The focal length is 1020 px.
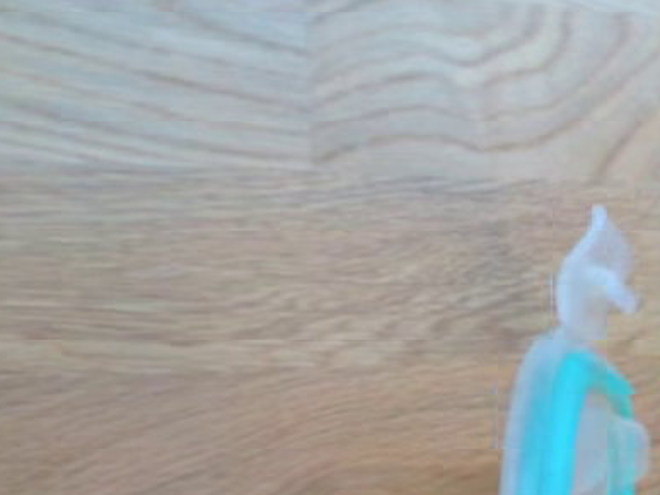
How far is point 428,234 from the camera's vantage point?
275 millimetres

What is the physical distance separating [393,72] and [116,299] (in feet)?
0.319

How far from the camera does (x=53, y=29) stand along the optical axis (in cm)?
24.3

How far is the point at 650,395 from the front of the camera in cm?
29.4

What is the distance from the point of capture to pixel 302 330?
0.256 meters

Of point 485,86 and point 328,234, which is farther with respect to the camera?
point 485,86

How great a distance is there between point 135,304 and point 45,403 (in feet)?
0.101

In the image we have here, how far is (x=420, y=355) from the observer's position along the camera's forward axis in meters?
0.268

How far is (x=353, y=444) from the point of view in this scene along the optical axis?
0.840ft

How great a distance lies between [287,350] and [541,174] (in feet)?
0.301

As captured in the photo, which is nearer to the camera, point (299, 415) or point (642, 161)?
point (299, 415)

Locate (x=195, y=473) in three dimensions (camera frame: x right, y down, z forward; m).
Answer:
(-0.032, 0.054, 0.239)

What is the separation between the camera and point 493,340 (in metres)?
0.277

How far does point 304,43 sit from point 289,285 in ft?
0.208

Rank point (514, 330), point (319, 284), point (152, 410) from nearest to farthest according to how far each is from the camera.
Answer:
point (152, 410), point (319, 284), point (514, 330)

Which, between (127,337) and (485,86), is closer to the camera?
(127,337)

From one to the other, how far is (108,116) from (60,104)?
0.037 feet

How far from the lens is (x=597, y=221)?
11.67 inches

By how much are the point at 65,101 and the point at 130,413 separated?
0.245 feet

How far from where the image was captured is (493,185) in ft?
0.934

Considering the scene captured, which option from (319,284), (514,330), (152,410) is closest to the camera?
(152,410)

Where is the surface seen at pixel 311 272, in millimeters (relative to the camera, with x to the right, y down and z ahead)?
(-5, 6, 259)

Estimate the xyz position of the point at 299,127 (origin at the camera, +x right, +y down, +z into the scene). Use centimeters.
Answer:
(-0.8, -3.1, 26.4)
